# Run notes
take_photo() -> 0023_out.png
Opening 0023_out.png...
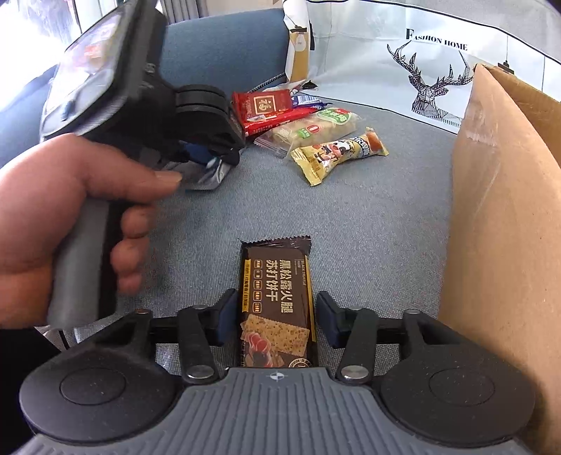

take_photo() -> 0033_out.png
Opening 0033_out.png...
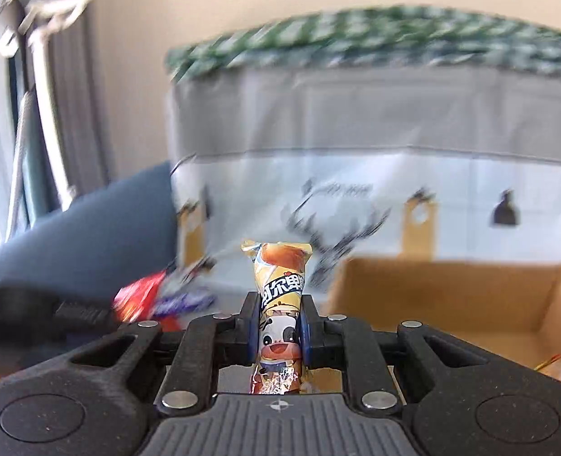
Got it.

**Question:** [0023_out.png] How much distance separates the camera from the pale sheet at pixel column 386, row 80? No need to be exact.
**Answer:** Roughly 40 cm

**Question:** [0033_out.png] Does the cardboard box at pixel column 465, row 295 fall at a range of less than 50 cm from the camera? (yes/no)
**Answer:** Yes

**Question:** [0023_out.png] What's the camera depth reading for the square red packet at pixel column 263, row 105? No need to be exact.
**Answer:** Roughly 33 cm

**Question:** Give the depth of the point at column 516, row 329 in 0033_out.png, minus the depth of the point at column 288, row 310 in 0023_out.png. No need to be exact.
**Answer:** 22 cm

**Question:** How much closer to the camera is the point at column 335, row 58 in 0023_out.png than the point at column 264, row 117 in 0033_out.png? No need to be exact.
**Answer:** 18 cm

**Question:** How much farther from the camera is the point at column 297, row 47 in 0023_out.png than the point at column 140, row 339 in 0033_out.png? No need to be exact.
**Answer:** 31 cm

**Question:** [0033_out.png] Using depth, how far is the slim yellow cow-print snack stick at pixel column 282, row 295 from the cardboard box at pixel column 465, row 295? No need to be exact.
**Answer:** Roughly 31 cm

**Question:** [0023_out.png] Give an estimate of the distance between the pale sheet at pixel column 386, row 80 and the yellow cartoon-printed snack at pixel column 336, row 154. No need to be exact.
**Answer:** Roughly 31 cm

